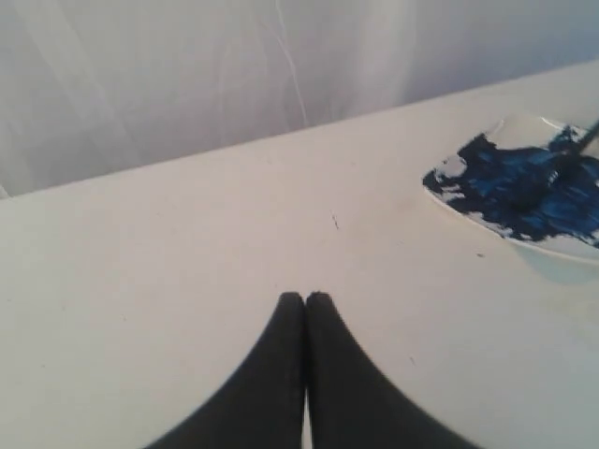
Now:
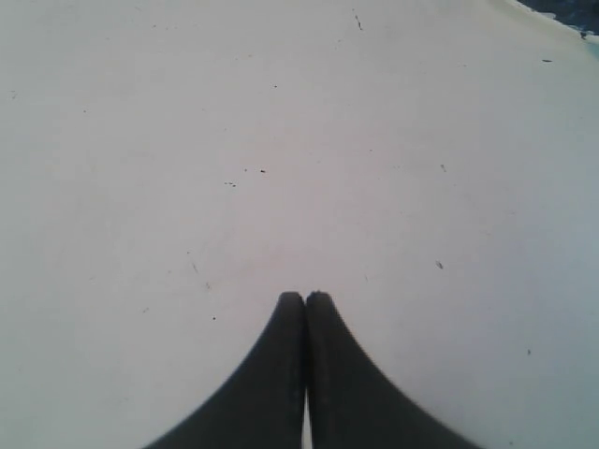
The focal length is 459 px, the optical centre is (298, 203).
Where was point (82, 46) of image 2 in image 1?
[117, 254]
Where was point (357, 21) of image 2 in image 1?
[334, 221]
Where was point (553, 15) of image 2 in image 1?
[479, 214]
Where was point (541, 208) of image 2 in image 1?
[485, 392]
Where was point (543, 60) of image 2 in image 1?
[477, 254]
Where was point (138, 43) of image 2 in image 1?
[162, 249]
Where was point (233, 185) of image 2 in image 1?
hidden
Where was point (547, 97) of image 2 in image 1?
[482, 289]
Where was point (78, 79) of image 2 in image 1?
[116, 287]
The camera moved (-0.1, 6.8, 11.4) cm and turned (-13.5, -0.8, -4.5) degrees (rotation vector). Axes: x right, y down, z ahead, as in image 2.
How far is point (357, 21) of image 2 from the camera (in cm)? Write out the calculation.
In image 1: (334, 221)
Lens distortion: small
Corrected for the turn = (334, 221) rotated by (13.5, 0.8, 4.5) degrees = (344, 115)
Parallax in y = 115 - 21 = 94 px
Pixels from centre = 115 - 203 = -88 px
Depth = (focal length * move down - pixels from centre * move ahead) / parallax = (459 * 6.8 - (-88) * 11.4) / 94 = (3121.2 - (-1003.2)) / 94 = 4124.4 / 94 = 43.9 cm
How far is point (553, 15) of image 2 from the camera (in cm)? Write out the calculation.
In image 1: (479, 214)
Lens distortion: small
Corrected for the turn = (479, 214) rotated by (13.5, 0.8, 4.5) degrees = (493, 119)
Parallax in y = 119 - 15 = 104 px
Pixels from centre = 119 - 203 = -84 px
Depth = (focal length * move down - pixels from centre * move ahead) / parallax = (459 * 6.8 - (-84) * 11.4) / 104 = (3121.2 - (-957.6)) / 104 = 4078.8 / 104 = 39.2 cm
